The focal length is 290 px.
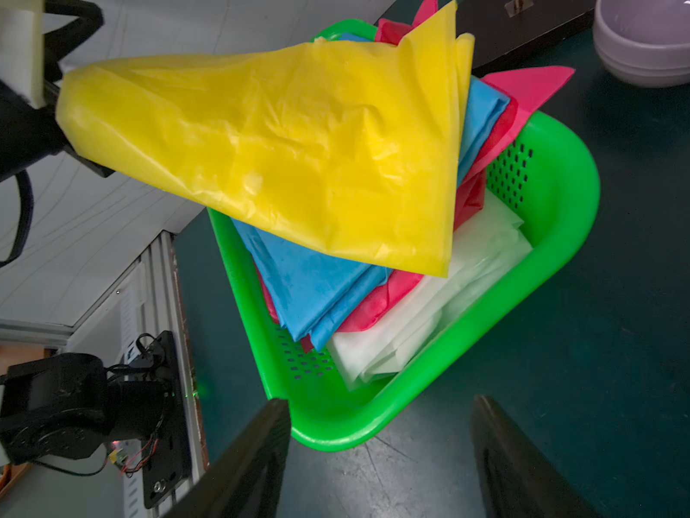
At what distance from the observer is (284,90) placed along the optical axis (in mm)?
205

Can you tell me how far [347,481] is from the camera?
26.5 cm

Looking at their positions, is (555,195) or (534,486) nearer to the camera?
(534,486)

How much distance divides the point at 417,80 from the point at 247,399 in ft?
1.160

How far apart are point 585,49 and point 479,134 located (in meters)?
0.222

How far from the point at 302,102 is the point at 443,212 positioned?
120 mm

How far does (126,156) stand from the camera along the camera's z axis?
19.2 centimetres

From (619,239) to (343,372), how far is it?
250 millimetres

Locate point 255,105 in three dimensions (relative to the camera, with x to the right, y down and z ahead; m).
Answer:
(-0.059, -0.096, 0.199)

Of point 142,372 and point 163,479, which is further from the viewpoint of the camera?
point 142,372

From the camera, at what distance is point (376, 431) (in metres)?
0.181

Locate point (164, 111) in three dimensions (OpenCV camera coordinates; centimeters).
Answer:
(-11.3, -8.7, 19.1)

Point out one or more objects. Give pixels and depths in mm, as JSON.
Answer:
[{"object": "green basket", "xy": [575, 180], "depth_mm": 169}, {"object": "yellow raincoat", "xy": [306, 148], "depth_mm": 193}]

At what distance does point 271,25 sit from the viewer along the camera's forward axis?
457 mm

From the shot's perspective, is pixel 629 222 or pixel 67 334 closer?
pixel 629 222

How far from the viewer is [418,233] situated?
0.173 meters

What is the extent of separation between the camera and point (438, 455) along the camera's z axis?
0.236 meters

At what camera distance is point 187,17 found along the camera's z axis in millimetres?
417
